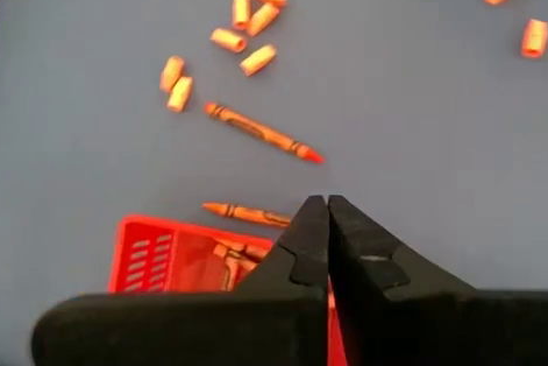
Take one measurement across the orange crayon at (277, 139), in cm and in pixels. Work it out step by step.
True size ≈ 9.0 cm
Edges: (206, 106), (322, 160)
Apparent size = √((322 - 206)² + (160 - 106)²) = 128 px
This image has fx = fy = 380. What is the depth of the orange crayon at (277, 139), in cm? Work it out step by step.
Distance = focal length × true size / apparent size = 380 × 9.0 / 128 = 26.7 cm
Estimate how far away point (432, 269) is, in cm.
6.5
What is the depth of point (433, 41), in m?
0.255
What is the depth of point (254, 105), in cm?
27.0
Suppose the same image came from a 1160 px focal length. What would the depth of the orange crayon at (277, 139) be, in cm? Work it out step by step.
Distance = focal length × true size / apparent size = 1160 × 9.0 / 128 = 81.6 cm
